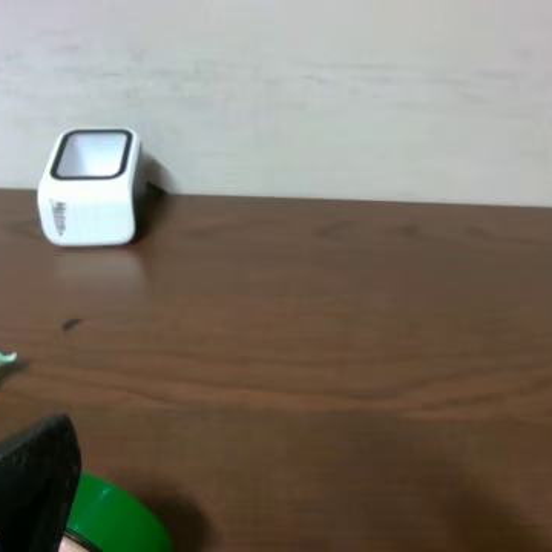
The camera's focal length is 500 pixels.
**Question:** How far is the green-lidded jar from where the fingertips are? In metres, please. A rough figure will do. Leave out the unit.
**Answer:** 0.14

